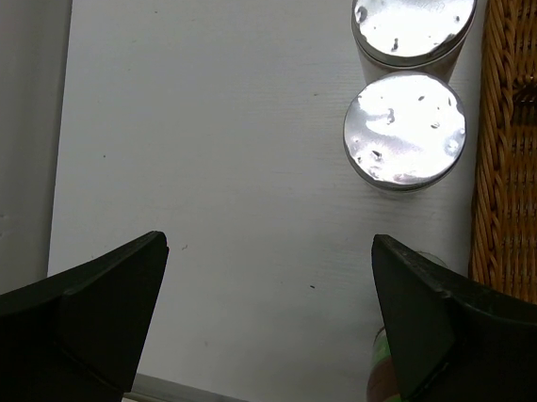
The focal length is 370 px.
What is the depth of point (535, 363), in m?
0.053
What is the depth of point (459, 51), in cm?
19.5
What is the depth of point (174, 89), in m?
0.387
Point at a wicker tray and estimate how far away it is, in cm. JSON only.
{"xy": [530, 196], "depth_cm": 28.2}
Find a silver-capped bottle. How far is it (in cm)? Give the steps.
Pixel: (412, 15)
Edge pixels: (352, 27), (469, 27)
Apparent size = 469 - 352 = 117 px
Physical size ≈ 5.4 cm
Depth = focal length * physical size / apparent size = 370 * 5.4 / 117 = 17.1 cm
